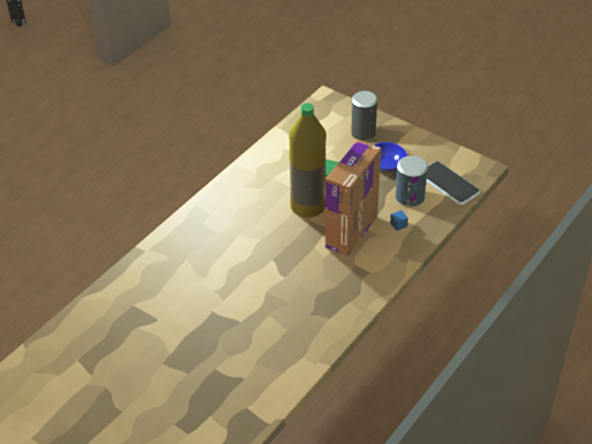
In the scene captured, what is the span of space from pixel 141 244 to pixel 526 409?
1156mm

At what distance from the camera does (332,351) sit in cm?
234.5

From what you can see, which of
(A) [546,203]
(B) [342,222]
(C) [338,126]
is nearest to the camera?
(B) [342,222]

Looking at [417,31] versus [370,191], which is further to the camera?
[417,31]

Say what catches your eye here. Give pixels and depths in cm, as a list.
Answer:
- box [351, 197]: 242.4 cm
- bottle [307, 164]: 252.1 cm

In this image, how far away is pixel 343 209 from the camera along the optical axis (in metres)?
2.448

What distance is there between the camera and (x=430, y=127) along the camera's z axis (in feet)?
14.119

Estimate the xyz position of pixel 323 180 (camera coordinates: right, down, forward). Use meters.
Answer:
(0.066, -0.099, 2.586)

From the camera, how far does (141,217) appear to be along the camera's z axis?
12.970 feet

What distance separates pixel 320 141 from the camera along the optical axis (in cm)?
248.9

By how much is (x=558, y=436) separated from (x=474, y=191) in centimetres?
98.3

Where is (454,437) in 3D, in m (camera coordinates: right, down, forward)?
(0.351, 0.479, 2.382)

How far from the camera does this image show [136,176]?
4.116 metres

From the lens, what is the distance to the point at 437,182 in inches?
106.96

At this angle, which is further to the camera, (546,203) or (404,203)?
(546,203)

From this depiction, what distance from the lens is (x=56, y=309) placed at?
3642 millimetres

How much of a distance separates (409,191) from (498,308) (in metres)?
0.472

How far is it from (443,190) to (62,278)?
63.07 inches
